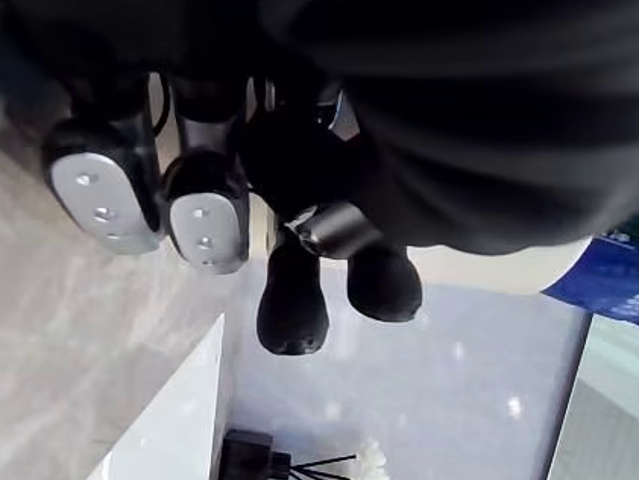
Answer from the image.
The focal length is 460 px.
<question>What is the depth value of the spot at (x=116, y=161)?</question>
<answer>8.0 centimetres</answer>
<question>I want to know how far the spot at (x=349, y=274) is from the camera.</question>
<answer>10.3 centimetres</answer>
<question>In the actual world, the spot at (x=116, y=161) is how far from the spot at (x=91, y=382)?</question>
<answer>7.0 centimetres</answer>
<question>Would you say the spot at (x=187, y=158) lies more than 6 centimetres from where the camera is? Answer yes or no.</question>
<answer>yes</answer>
